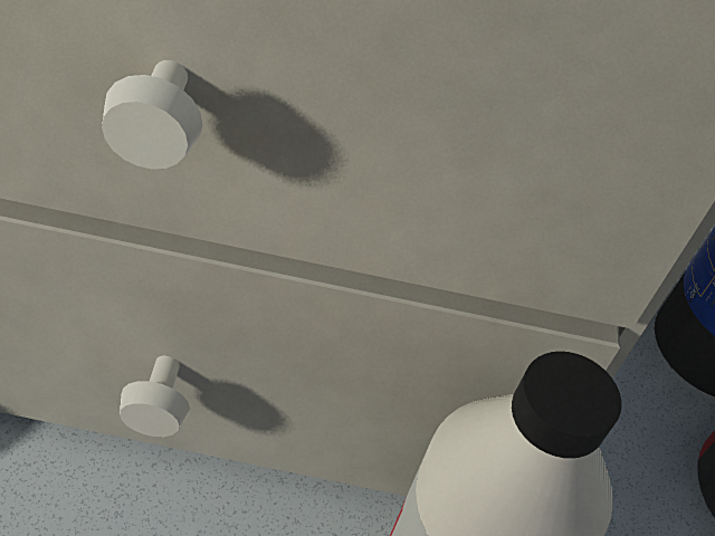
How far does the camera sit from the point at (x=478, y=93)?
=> About 266 millimetres.
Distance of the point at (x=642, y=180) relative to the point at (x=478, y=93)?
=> Close to 58 millimetres.
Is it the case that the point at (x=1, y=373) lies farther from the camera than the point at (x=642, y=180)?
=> Yep
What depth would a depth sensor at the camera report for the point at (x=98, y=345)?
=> About 385 millimetres.
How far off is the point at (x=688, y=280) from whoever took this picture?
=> Close to 512 millimetres.
